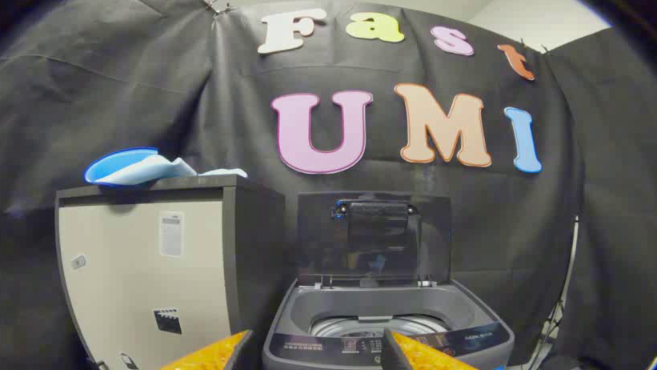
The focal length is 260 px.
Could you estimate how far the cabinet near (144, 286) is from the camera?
approximately 0.246 m
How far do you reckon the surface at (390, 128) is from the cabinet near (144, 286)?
approximately 0.755 m
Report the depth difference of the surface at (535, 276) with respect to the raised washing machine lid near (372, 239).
approximately 0.180 m
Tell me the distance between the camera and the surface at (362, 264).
approximately 0.532 m
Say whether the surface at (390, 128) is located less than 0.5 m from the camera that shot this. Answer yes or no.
no
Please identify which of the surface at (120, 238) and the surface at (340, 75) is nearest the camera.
the surface at (120, 238)
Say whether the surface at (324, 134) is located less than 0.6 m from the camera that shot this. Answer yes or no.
no
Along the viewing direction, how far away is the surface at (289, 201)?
approximately 0.759 m
